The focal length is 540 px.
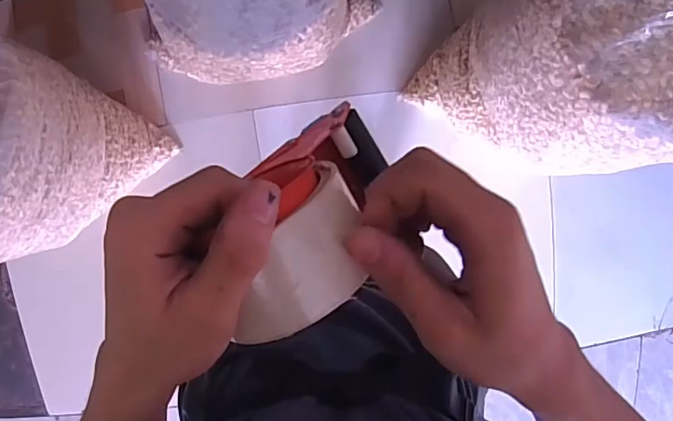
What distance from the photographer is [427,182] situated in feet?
0.771

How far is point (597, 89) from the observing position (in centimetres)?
69.1

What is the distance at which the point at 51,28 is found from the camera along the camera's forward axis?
1.367 meters

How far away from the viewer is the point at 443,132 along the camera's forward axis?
1.414 meters

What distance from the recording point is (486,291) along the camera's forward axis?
0.228 m

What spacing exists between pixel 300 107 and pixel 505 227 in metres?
1.235

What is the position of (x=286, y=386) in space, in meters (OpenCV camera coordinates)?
(-0.040, 0.148, 0.432)

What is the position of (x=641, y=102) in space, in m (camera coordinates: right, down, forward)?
(0.453, -0.173, 0.682)

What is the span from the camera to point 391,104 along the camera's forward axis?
1427 mm

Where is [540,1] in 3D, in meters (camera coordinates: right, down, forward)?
(0.326, -0.331, 0.747)

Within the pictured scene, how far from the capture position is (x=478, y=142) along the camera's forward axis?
1409mm

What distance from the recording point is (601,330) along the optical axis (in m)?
1.625

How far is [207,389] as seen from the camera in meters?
0.470
